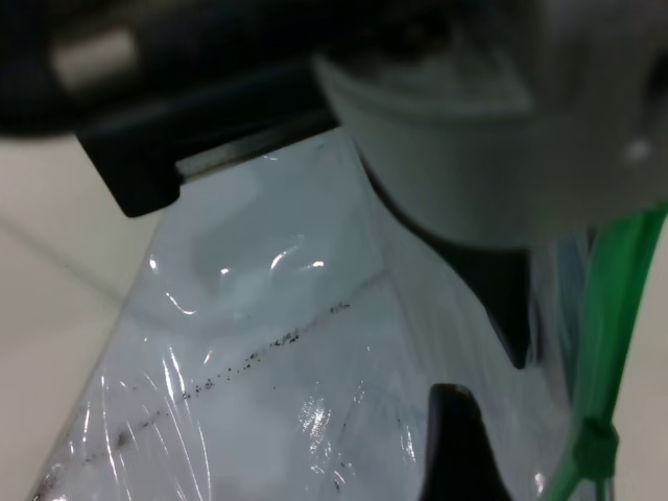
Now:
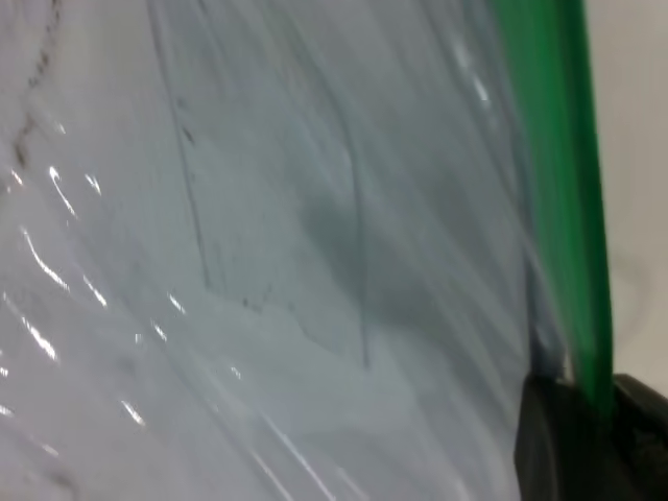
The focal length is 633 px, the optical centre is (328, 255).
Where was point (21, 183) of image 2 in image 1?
[176, 364]
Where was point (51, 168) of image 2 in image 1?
[204, 356]
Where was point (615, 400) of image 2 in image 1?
on the gripper
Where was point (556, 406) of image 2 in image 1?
on the gripper
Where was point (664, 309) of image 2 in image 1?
out of view
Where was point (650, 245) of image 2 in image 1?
out of view
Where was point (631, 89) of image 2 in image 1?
out of view
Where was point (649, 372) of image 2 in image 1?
out of view
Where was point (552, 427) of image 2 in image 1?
on the gripper
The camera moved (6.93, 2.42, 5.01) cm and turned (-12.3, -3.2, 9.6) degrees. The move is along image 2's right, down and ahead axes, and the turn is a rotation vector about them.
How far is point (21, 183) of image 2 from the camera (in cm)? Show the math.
Same point in image 1: (176, 364)
Lens distortion: small
Without the rotation = (176, 364) rotated by (12.3, 3.2, -9.6) degrees = (224, 247)
Parallax in x = 224 - 21 = 203 px
Pixels from centre = 224 - 328 = -104 px
Depth = (focal length * move right - pixels from centre * move ahead) / parallax = (633 * 6.93 - (-104) * 5.01) / 203 = (4386.69 - (-521.04)) / 203 = 4907.73 / 203 = 24.2 cm
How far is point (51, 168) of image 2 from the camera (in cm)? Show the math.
Same point in image 1: (204, 356)
Lens distortion: small
Without the rotation = (204, 356) rotated by (12.3, 3.2, -9.6) degrees = (249, 235)
Parallax in x = 249 - 51 = 198 px
Pixels from centre = 249 - 328 = -79 px
Depth = (focal length * move right - pixels from centre * move ahead) / parallax = (633 * 6.93 - (-79) * 5.01) / 198 = (4386.69 - (-395.79)) / 198 = 4782.48 / 198 = 24.2 cm
